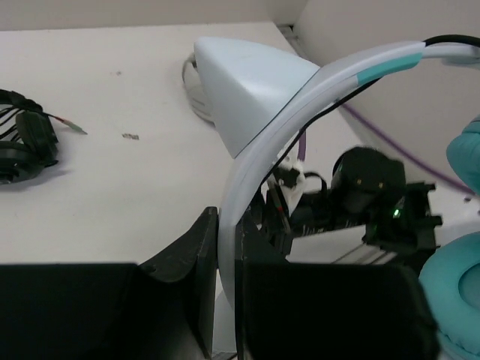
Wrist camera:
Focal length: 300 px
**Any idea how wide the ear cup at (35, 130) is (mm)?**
45 mm

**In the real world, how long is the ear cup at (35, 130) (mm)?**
90 mm

